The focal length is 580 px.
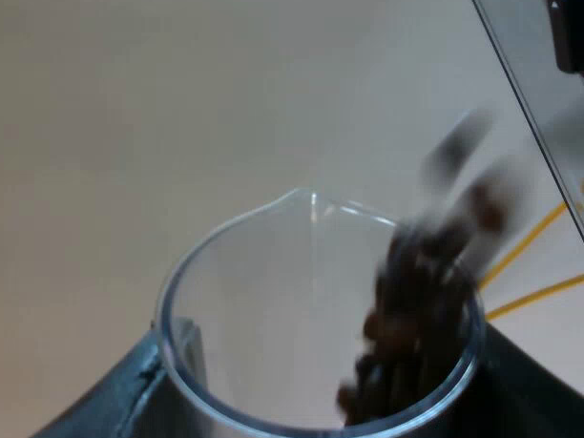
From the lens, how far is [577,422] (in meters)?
0.074

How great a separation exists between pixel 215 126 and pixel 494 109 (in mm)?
368

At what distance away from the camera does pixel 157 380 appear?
0.090m

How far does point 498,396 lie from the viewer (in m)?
0.086

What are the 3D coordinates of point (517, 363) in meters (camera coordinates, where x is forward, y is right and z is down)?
(0.093, 0.036, 0.023)

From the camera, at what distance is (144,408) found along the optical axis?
8.3 centimetres

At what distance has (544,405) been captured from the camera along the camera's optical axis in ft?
0.257

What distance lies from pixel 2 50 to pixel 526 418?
0.682 meters

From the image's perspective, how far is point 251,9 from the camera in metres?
0.688

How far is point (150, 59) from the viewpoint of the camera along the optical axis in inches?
25.65

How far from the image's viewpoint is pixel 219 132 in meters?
0.647

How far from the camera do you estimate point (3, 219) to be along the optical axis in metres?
0.587

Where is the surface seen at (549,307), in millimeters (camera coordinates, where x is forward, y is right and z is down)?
(663, 295, 102)

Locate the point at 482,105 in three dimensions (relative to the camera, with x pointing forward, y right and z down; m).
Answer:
(0.758, 0.248, -0.148)
